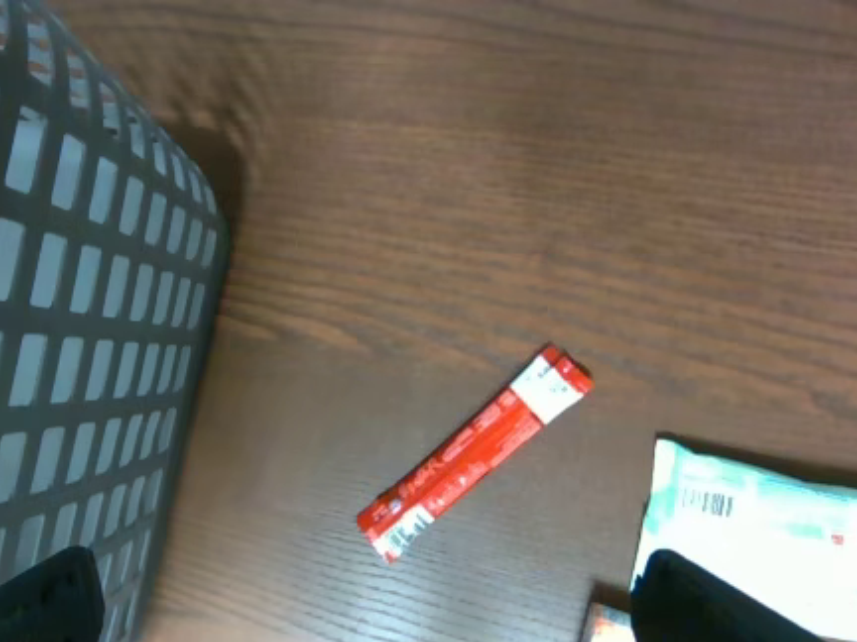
**Counting objects from the left edge of the photo, would the red stick packet at (548,387) be counted before the barcode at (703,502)?**
Yes.

**Asked to hand over the right-hand one of the two as seen in the picture, which would you give, the red stick packet at (548,387) or the barcode?**
The barcode.

